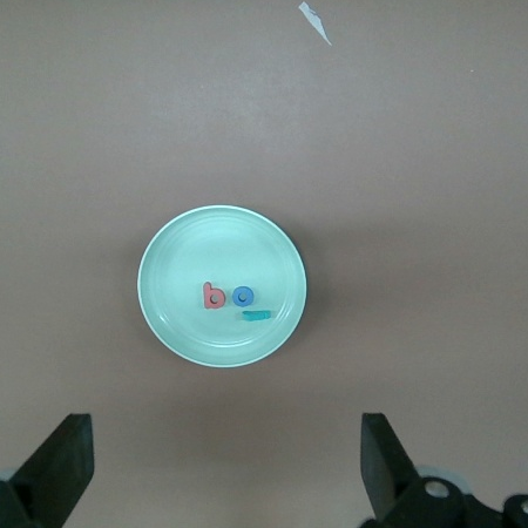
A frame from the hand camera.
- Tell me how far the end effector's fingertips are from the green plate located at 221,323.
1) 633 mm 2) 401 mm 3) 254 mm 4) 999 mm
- 2
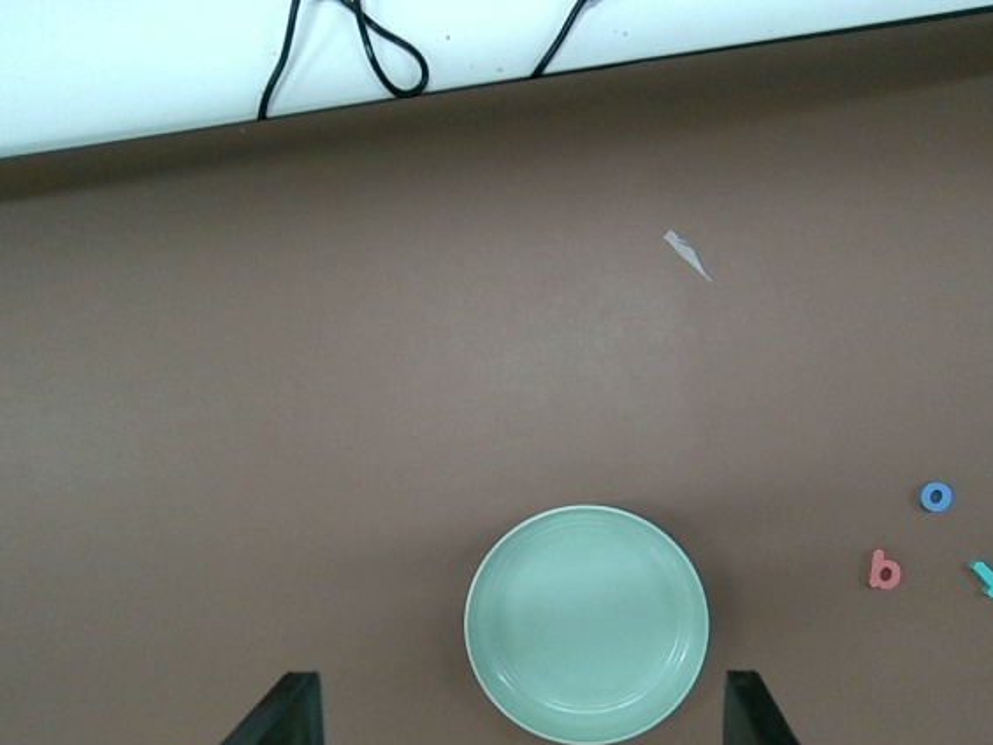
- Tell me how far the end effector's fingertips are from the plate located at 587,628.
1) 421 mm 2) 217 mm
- 1
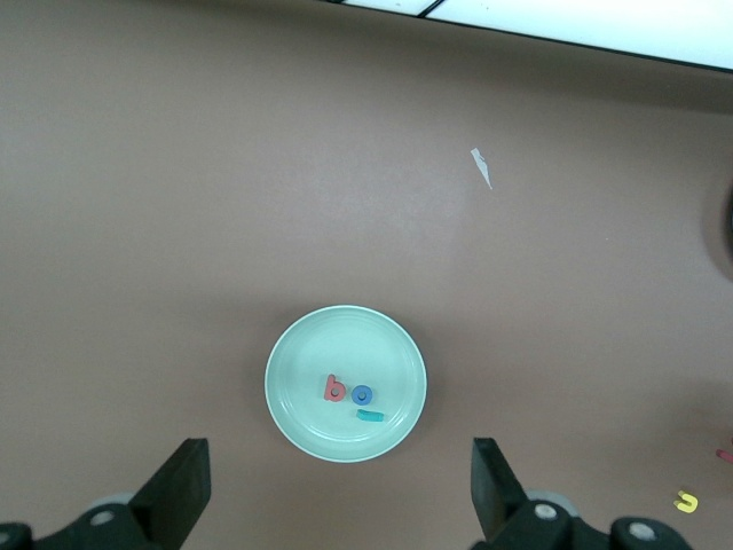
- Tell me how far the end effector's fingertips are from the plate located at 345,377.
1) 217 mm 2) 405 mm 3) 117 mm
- 2
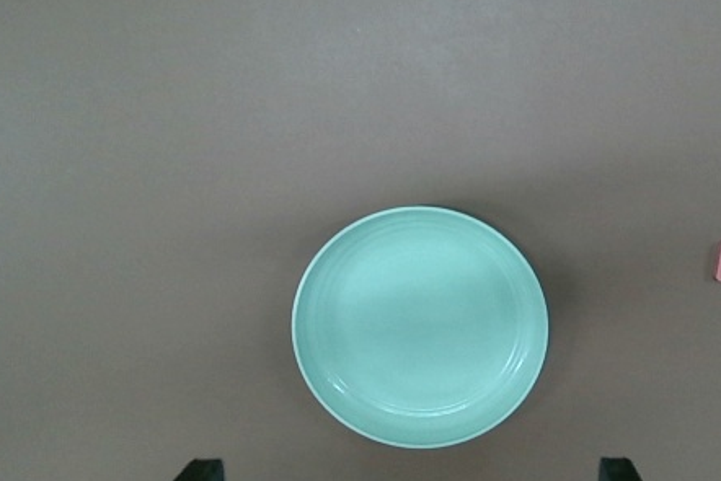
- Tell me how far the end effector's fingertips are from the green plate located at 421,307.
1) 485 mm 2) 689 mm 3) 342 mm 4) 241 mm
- 3
